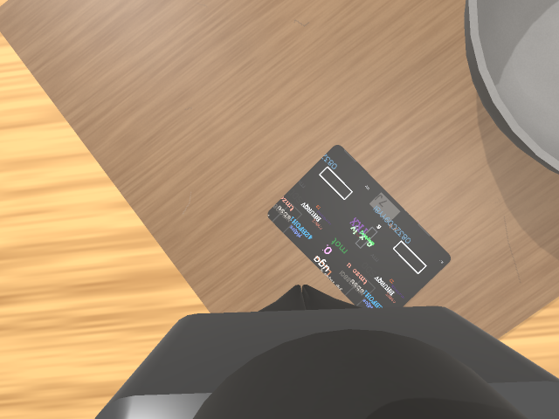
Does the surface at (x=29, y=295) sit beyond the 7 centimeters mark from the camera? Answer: yes
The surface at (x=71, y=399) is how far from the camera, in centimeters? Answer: 17.8 centimeters
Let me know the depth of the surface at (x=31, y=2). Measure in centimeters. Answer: 17.0 centimeters
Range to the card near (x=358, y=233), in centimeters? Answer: 16.4 centimeters
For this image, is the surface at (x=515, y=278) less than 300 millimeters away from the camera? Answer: yes
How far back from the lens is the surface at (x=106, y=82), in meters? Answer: 0.169 meters
